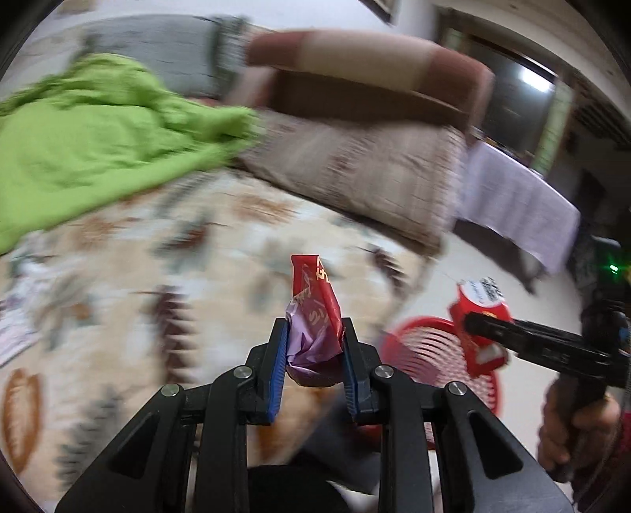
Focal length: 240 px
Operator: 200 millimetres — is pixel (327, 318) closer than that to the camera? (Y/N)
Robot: Y
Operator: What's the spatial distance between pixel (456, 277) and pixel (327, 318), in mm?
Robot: Best guess: 1390 millimetres.
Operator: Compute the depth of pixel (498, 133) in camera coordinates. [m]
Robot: Its depth is about 2.162 metres.
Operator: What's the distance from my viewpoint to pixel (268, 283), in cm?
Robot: It's about 32.7 centimetres away.
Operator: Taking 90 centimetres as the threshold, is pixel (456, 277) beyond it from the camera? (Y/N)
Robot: Y
